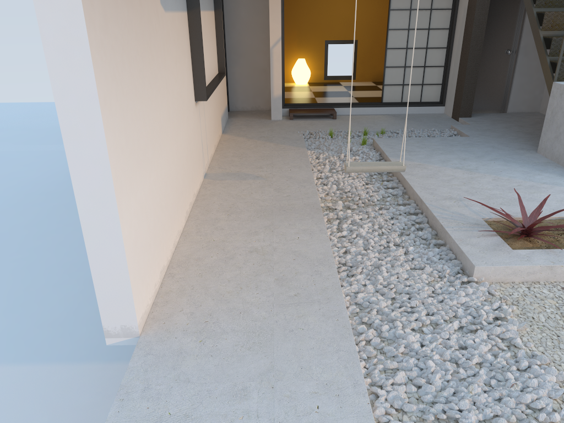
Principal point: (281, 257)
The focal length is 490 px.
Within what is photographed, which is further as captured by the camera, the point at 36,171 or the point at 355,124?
the point at 36,171

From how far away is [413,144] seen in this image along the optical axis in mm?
5660

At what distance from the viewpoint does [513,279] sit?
3.01 meters

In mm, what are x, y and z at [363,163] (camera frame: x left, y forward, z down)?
(-643, 3821, -740)

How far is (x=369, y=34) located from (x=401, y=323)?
864 cm

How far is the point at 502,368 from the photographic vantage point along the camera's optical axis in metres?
2.28

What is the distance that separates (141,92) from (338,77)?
8.23m

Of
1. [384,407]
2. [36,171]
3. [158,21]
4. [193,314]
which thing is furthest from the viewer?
[36,171]

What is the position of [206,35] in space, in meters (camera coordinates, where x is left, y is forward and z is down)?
(0.78, 4.98, -2.27)

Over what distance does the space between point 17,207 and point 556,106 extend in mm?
6236

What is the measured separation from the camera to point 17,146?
8.85 metres

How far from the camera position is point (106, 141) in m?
2.02

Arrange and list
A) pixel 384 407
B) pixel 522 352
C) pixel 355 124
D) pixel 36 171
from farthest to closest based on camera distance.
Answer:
pixel 36 171, pixel 355 124, pixel 522 352, pixel 384 407

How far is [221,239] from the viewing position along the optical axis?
11.5 ft

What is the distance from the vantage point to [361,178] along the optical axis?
486 cm

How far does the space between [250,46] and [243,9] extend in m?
0.52

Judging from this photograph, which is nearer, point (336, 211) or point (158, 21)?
point (158, 21)

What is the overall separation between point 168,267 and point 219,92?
12.6 feet

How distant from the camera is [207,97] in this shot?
4384mm

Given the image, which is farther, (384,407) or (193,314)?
(193,314)

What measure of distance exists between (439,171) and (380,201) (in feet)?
2.83

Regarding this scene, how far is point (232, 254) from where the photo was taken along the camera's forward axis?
328cm

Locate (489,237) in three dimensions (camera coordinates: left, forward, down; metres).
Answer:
(-1.42, 3.34, -0.14)
